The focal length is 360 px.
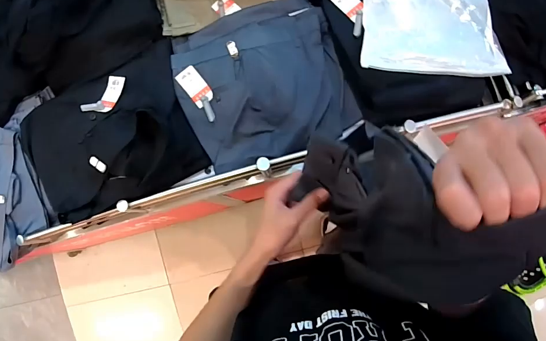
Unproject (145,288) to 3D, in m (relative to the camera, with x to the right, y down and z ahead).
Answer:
(-0.546, 0.502, 1.410)

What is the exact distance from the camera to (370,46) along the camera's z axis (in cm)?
65.7

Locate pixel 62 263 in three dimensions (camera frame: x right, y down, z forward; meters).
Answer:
(-0.983, 0.420, 1.430)

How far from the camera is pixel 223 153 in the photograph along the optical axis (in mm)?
744

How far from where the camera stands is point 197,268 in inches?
60.00

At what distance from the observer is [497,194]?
0.150 metres

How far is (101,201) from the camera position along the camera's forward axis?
67.6cm

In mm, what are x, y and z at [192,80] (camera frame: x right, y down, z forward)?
(-169, -199, 750)

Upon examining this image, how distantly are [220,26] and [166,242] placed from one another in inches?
40.60

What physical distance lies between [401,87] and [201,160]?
0.448 meters

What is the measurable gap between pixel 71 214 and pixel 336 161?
57.6 cm

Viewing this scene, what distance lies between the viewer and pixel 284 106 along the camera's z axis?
735mm

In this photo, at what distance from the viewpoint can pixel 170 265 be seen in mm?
1443

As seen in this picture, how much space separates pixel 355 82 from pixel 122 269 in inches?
48.38

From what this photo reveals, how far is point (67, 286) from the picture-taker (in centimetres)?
142.4

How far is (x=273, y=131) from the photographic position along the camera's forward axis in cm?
73.8

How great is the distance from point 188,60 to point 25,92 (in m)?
0.426
